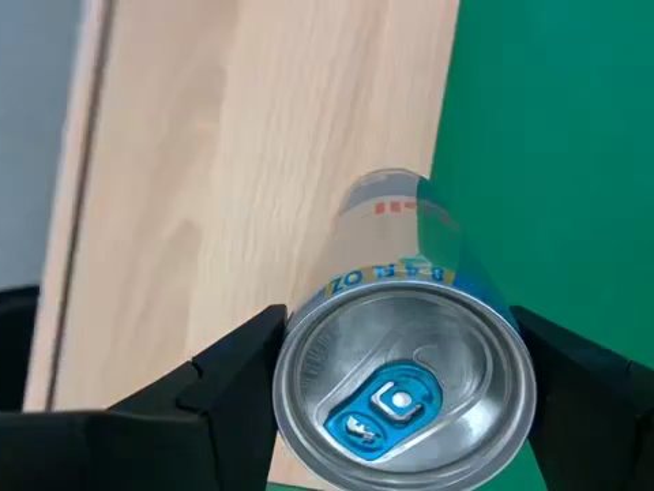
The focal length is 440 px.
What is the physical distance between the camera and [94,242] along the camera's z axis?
0.884 ft

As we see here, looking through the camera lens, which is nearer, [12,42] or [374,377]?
[374,377]

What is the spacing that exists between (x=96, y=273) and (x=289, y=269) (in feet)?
0.380

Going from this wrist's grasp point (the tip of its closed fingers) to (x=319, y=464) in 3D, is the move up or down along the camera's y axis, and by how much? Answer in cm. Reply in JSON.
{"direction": "down", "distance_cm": 2.3}

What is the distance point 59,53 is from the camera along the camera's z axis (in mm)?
1102

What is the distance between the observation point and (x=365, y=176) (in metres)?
0.259

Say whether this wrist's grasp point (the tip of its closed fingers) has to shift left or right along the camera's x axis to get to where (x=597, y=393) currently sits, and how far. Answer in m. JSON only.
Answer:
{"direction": "right", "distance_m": 0.026}

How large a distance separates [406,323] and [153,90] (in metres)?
0.243

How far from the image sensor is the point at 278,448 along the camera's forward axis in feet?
0.826

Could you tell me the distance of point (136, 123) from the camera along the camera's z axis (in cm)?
26.7

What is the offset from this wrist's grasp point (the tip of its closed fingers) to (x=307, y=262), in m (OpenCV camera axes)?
(-0.028, -0.010, 0.151)

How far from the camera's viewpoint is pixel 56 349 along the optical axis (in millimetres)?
279

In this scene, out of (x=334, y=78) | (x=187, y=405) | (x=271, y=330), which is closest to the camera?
(x=187, y=405)

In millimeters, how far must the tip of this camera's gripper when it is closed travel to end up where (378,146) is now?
168

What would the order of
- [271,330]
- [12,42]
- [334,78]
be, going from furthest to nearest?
[12,42] → [334,78] → [271,330]

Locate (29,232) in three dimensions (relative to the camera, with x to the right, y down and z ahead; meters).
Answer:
(-0.736, -0.032, 1.131)

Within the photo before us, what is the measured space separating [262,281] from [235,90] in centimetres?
11.3

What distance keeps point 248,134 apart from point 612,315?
26.6 cm

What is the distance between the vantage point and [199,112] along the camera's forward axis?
264 millimetres

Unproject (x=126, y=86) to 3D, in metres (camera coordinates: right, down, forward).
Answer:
(-0.118, -0.094, 0.267)

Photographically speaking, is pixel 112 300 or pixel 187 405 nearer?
pixel 187 405

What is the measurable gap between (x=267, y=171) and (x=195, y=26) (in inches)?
3.74

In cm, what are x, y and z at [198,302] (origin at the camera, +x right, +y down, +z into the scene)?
(-7.5, 3.3, 26.4)

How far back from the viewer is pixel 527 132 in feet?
0.962

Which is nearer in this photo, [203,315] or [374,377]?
[374,377]

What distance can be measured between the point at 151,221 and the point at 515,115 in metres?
0.246

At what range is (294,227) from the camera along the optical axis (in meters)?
0.260
